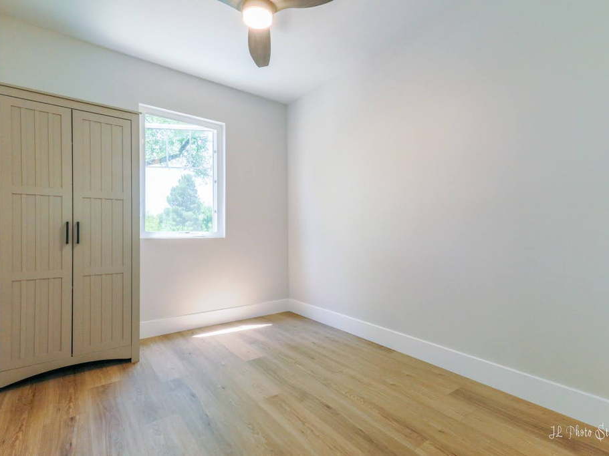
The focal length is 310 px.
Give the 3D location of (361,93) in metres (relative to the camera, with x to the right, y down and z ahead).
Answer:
(0.56, -1.33, 3.07)

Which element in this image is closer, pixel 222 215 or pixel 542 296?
pixel 542 296

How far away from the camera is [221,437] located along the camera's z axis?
1.58 metres

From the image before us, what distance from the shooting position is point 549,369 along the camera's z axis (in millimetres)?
1848

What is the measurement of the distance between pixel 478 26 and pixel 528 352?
222cm

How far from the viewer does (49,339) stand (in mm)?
2160

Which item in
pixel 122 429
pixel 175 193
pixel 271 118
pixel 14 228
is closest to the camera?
pixel 122 429

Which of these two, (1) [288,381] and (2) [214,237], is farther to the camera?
(2) [214,237]

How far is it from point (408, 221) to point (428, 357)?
1100mm

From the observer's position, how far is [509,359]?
6.63 feet

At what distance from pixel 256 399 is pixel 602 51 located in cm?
279

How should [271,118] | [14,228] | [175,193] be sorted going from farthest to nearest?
[271,118], [175,193], [14,228]

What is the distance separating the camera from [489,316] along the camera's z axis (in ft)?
7.00

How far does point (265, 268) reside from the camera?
390 centimetres

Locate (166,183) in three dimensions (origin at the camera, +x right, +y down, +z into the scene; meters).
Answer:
(-1.44, -0.46, 3.24)

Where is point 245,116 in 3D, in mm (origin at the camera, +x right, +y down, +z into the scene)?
(-705, -1338, 3727)

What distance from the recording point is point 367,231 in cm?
302

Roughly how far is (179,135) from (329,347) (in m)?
2.67

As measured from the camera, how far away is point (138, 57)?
299 centimetres

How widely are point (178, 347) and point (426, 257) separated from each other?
228cm

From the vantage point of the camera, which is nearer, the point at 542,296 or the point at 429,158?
the point at 542,296

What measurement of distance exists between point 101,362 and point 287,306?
2.11 m

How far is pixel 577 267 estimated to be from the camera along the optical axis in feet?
5.75
